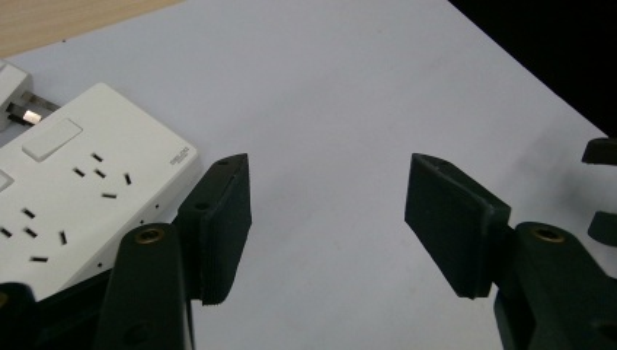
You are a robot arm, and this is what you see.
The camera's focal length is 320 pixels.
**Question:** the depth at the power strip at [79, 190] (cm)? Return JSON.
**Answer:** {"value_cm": 17.8}

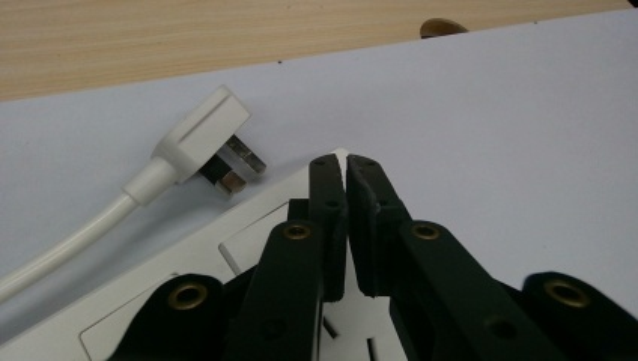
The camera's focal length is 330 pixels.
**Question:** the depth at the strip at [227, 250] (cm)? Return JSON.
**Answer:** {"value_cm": 10.8}

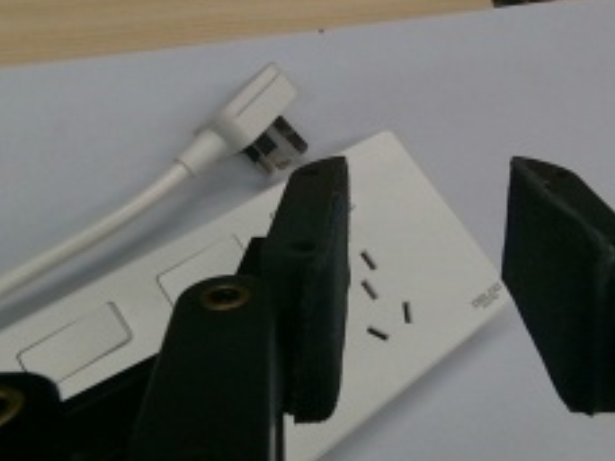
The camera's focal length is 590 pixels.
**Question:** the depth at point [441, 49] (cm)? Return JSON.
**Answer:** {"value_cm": 28.7}

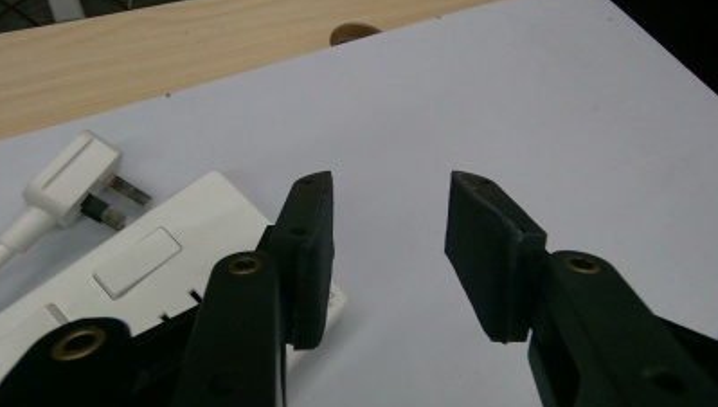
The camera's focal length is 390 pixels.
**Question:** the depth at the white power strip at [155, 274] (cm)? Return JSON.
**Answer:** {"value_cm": 15.1}

